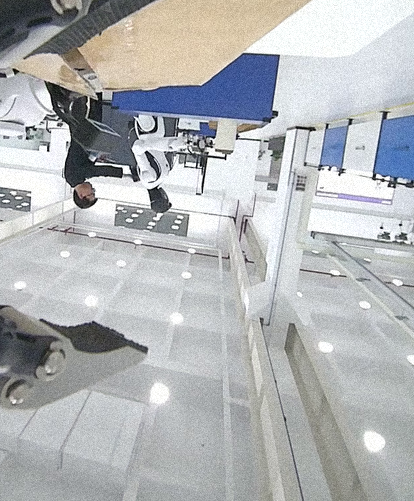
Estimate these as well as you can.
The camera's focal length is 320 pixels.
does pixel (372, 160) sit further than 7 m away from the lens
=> no
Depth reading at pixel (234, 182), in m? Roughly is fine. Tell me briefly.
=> 9.3 m or so.
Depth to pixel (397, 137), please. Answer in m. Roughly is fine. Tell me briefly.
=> 4.3 m from the camera.
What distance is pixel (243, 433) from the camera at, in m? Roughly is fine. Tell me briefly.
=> Pixel (243, 433) sits about 7.0 m away.
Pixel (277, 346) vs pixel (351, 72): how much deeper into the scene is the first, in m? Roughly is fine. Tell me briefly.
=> It's 5.6 m deeper.
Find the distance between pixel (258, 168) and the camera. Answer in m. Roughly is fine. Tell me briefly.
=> About 9.2 m.
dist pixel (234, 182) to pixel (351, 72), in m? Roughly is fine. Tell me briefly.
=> approx 6.4 m
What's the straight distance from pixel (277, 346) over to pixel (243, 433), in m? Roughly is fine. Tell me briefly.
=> ~2.3 m
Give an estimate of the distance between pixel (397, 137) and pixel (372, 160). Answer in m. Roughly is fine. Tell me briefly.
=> Roughly 0.6 m.
